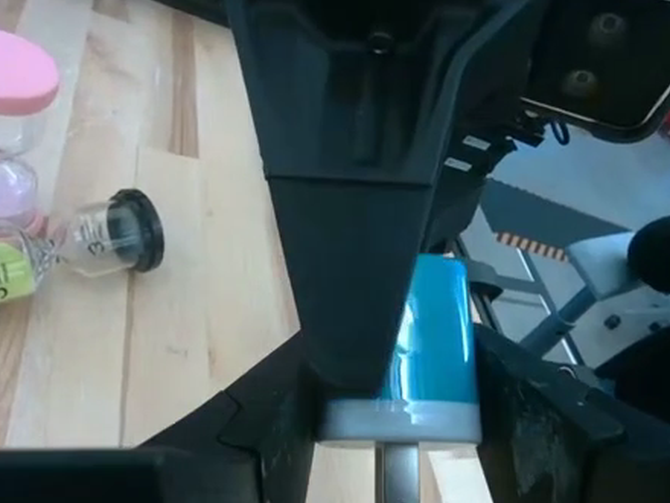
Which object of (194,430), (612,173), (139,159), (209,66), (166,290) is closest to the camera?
(194,430)

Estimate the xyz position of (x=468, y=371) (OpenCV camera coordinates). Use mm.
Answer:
(24, 22, 88)

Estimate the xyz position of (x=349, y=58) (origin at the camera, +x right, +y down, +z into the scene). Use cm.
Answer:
(0.3, -3.2, 8.4)

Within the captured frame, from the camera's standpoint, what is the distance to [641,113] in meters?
0.14

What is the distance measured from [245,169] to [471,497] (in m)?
0.28

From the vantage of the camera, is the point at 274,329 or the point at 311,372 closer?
the point at 311,372

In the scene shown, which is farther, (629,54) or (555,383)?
(629,54)

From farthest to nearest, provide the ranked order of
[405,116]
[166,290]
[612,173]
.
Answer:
[612,173], [166,290], [405,116]

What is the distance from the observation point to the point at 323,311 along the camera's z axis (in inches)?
3.21

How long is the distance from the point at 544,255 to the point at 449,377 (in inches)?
94.91

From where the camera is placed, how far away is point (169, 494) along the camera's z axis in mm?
36

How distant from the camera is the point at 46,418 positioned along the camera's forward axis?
21.8cm

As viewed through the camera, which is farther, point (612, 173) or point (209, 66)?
point (612, 173)

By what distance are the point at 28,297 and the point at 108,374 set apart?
0.06m

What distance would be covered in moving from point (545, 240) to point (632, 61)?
2.39 m

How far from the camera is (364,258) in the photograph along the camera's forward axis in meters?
0.08

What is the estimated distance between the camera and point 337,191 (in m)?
0.08

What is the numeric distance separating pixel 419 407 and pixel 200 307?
8.97 inches

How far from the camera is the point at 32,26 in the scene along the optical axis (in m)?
0.38

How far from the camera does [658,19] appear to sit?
0.390 ft

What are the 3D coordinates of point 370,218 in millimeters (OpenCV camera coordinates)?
(6, -5, 81)

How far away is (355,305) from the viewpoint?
8.1 centimetres
